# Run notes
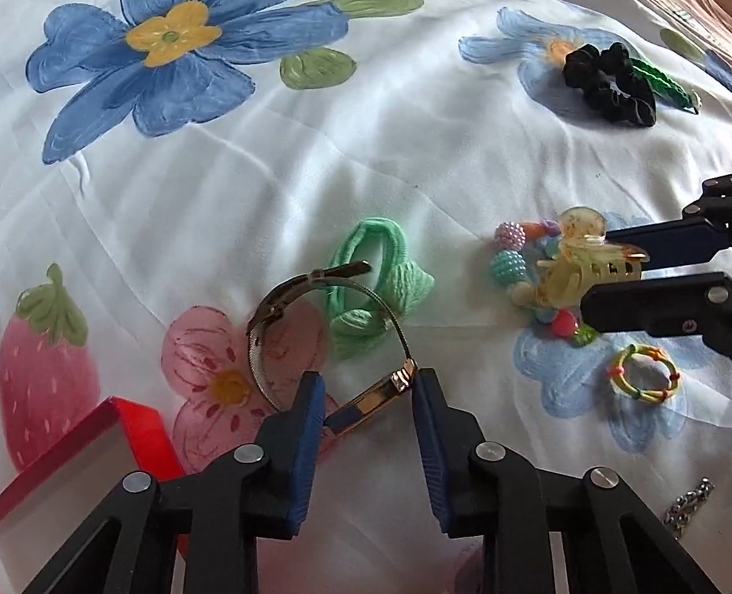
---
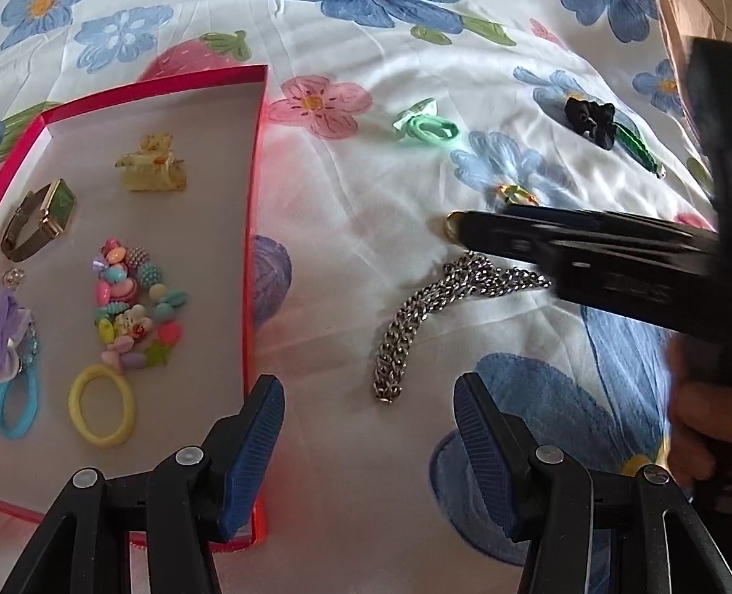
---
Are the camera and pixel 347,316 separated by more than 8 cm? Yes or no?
yes
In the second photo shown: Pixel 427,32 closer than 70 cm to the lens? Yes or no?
yes
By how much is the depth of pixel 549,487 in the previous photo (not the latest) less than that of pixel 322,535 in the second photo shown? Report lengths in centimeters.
5.5 cm
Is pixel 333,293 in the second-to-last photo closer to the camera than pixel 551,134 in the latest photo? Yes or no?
yes
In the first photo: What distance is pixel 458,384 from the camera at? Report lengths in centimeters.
13.0 cm
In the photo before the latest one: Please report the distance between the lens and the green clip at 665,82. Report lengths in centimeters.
18.6 cm
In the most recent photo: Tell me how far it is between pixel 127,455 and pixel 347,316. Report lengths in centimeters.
12.0 cm
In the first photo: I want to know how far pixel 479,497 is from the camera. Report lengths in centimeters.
6.7 cm
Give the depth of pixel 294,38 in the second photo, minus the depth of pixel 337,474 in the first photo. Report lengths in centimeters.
16.7 cm
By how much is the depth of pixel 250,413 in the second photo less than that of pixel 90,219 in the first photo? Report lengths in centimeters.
7.7 cm
